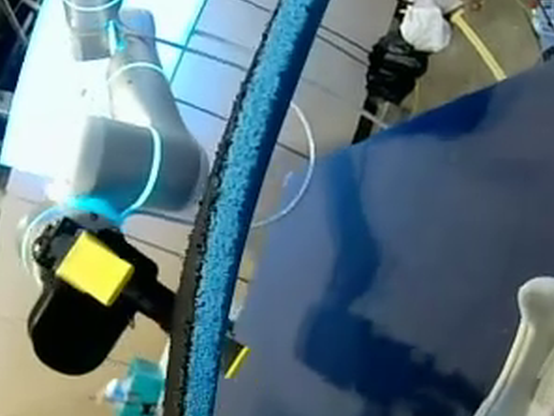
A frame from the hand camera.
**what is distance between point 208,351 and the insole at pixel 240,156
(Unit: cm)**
About 3.4 cm.

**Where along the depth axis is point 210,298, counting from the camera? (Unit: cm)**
It's 6.4 cm away.

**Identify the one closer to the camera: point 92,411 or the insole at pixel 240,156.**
The insole at pixel 240,156 sits closer.

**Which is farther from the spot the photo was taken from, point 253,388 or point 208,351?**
My answer is point 253,388.

